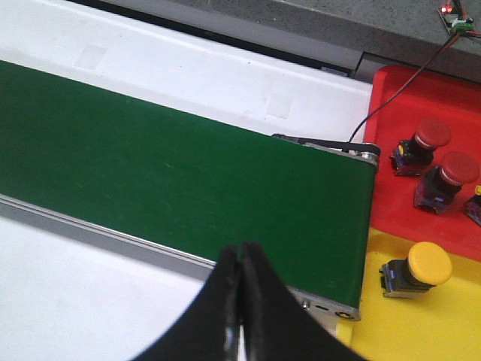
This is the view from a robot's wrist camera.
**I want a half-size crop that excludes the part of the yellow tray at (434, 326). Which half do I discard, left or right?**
right

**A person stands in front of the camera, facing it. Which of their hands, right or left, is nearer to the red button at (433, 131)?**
left

